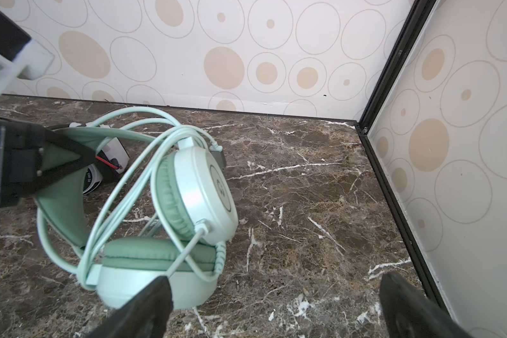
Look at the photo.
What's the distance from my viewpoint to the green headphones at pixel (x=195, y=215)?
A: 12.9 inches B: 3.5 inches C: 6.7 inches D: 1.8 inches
C: 6.7 inches
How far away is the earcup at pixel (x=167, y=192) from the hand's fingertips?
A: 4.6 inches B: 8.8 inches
A: 4.6 inches
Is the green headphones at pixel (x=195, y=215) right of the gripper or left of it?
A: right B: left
B: left
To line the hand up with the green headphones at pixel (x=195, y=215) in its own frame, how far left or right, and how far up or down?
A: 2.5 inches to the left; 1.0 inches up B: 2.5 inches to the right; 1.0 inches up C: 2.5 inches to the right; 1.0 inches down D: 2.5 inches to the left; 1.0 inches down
D: 2.5 inches to the left; 1.0 inches down
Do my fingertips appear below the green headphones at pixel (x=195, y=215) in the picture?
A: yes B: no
A: yes
